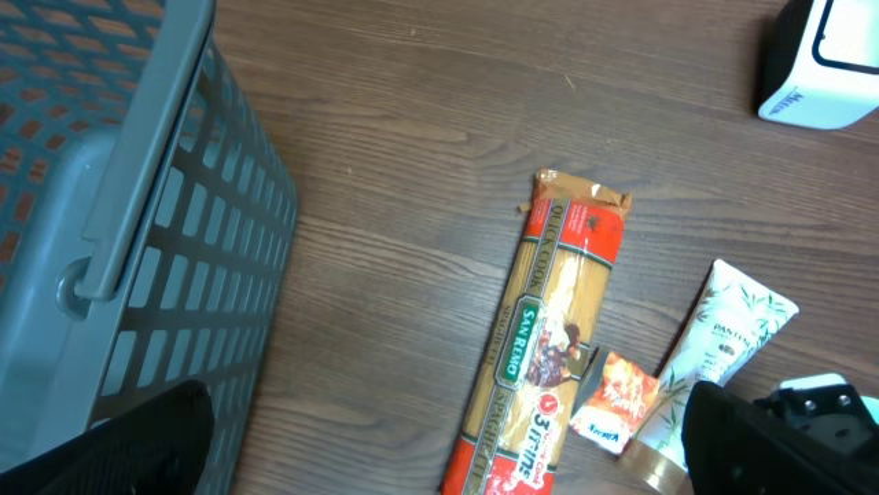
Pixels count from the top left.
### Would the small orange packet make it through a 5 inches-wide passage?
yes

